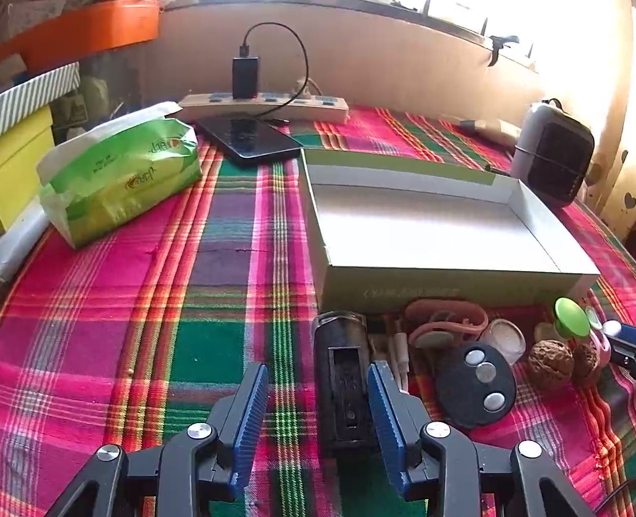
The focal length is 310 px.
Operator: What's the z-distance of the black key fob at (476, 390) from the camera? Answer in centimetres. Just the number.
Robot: 12.5
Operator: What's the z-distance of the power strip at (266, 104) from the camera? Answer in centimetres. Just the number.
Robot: 40.7
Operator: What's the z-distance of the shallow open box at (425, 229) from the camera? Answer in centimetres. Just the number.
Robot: 24.3
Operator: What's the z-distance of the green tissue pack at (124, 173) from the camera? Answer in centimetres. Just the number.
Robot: 20.5
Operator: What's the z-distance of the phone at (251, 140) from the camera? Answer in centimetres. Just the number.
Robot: 32.3
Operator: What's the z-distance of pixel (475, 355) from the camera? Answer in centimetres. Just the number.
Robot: 14.0
